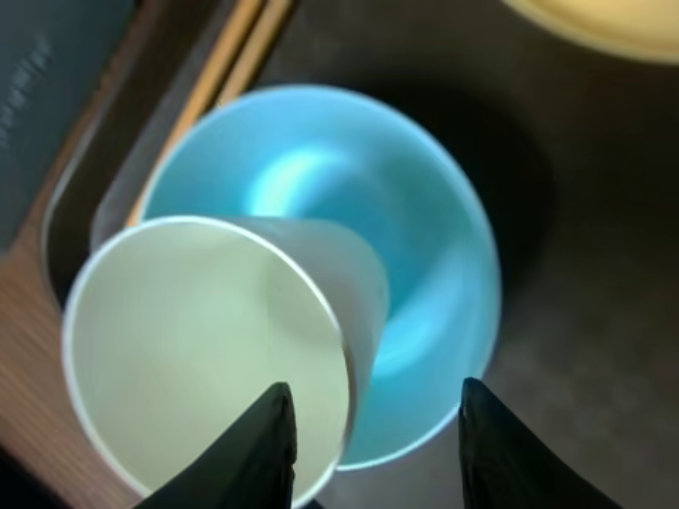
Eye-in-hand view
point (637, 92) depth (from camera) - 6 in
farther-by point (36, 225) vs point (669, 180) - 3 in
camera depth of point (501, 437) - 3 in
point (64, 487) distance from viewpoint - 10 in
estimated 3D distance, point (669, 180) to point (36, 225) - 11 in
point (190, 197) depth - 6 in
